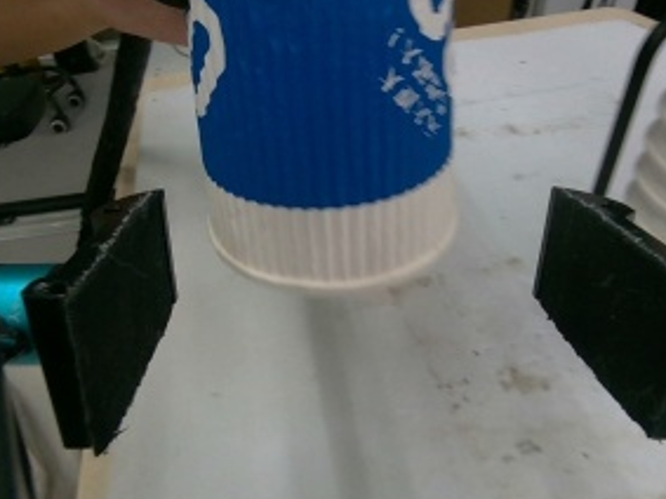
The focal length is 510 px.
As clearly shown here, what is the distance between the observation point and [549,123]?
392 mm

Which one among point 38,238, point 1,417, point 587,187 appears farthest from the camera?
point 38,238

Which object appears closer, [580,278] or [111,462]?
[580,278]

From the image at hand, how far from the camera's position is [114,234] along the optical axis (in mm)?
85

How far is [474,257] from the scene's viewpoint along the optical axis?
283 millimetres

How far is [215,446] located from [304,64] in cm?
16.4

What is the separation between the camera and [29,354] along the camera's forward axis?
0.076 m

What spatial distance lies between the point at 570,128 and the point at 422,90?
1.063 feet

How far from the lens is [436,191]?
0.120 metres

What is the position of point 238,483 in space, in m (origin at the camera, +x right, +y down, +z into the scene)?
(-0.036, 0.090, 0.195)

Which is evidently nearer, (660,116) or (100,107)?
(660,116)

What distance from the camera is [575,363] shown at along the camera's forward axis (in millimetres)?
228

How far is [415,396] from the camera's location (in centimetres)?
22.0

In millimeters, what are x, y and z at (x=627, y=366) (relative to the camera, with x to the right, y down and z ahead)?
(47, 19, 83)

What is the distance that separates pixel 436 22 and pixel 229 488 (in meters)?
0.174

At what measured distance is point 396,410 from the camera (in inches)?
8.46

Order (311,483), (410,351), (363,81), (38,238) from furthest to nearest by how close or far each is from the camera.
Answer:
(38,238), (410,351), (311,483), (363,81)

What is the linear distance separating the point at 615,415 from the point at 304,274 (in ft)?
0.530

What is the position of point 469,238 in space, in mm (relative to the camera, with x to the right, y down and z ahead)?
(78, -6, 295)

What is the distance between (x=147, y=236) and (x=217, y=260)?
0.199 meters

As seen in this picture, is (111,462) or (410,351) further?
(410,351)

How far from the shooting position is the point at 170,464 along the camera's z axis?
0.661ft

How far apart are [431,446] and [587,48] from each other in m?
0.450
